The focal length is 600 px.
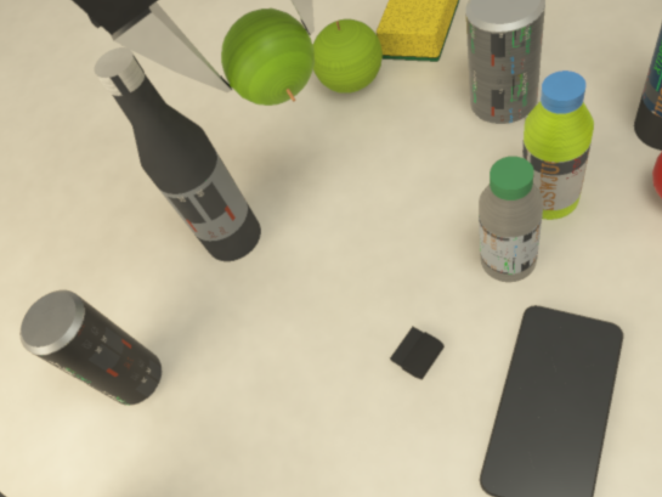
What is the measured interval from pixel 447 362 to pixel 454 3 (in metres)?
0.43

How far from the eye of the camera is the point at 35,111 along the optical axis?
801 millimetres

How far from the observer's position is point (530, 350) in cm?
47.3

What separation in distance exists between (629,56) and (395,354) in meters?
0.39

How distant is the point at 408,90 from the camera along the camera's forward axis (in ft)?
2.17

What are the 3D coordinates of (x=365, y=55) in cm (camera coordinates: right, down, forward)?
(3.5, -20.1, 62.6)

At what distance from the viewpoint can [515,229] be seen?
446 millimetres

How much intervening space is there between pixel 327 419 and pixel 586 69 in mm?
436

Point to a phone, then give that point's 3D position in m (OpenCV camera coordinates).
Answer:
(553,414), at (0.165, 0.124, 0.444)

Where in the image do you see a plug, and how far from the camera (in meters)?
[417, 353], 0.491 meters

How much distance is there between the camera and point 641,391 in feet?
1.47

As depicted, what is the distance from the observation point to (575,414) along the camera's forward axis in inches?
17.36

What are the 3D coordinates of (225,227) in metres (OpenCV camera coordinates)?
(-0.098, -0.019, 0.552)

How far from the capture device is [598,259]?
50.8 cm

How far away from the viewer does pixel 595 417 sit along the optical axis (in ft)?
1.43

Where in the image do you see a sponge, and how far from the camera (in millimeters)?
(419,15), 659 millimeters
